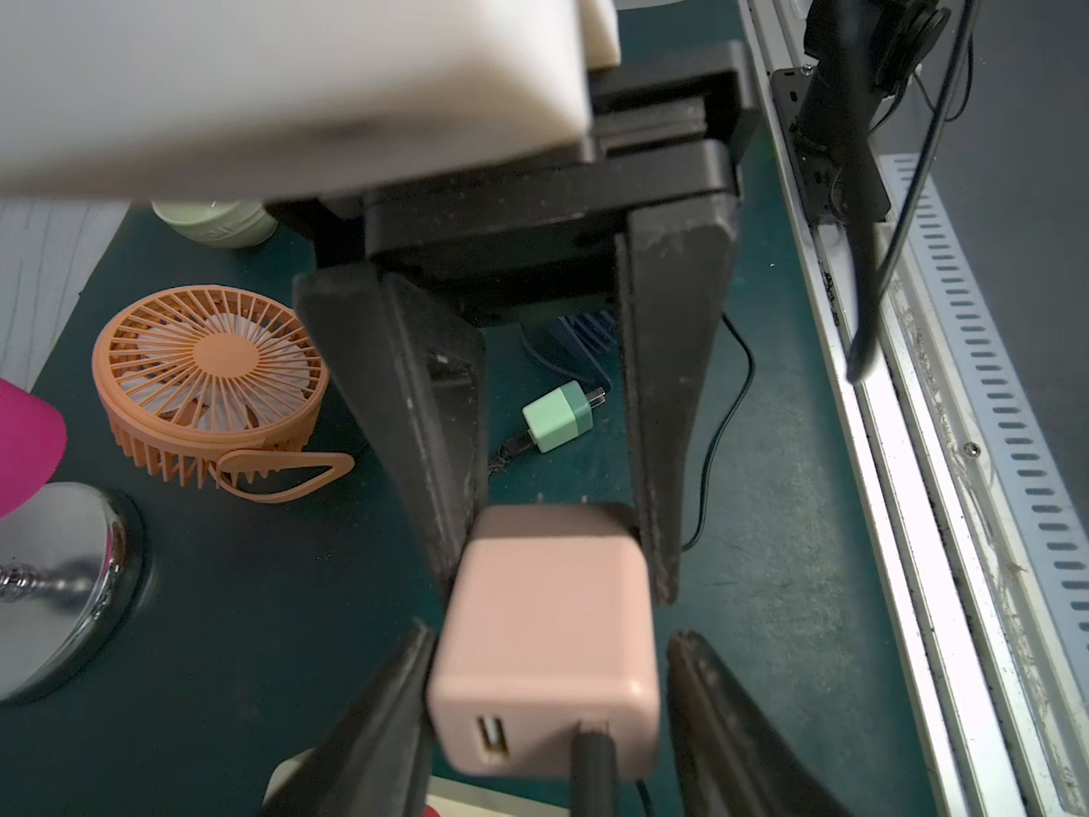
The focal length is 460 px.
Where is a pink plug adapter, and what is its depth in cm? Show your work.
Location: (546, 665)
Opposite edges: (440, 637), (654, 643)
Span in pixels = sqrt((654 - 440)^2 + (643 - 637)^2) = 214 px
Physical span ≈ 3.8 cm
Distance from the camera = focal length * physical span / span in pixels = 460 * 3.8 / 214 = 8.2 cm
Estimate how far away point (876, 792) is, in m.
0.26
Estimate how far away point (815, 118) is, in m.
0.43
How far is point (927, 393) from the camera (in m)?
0.34
